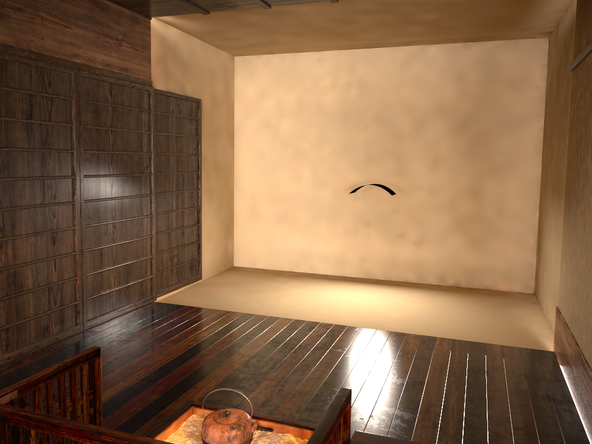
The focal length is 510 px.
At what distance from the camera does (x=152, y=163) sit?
15.6 ft

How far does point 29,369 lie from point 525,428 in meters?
2.95

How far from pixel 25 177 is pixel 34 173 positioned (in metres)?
0.09

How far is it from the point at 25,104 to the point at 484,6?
11.8 feet

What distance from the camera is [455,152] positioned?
5572 mm

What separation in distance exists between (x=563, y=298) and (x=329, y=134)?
3.25 meters

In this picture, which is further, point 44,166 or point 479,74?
point 479,74

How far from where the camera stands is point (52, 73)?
11.8 feet

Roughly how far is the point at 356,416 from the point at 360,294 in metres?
2.64

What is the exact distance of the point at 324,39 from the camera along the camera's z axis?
17.8 ft

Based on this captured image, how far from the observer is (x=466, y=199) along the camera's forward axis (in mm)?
5573

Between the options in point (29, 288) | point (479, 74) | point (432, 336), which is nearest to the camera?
point (29, 288)

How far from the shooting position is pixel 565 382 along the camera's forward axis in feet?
10.5

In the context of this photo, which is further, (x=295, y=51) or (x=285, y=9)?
(x=295, y=51)

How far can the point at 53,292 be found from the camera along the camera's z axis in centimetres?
371

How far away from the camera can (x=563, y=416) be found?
275 cm

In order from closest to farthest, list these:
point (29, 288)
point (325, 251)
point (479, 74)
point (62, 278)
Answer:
point (29, 288) → point (62, 278) → point (479, 74) → point (325, 251)

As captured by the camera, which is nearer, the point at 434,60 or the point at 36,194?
the point at 36,194

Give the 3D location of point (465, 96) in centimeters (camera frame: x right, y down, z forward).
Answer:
(181, -118, 549)

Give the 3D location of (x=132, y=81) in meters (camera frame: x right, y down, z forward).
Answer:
(-1.40, -1.08, 4.40)

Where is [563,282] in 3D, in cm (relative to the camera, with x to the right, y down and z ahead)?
(185, 52, 354)

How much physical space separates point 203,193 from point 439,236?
268 centimetres

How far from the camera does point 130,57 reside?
14.3 ft
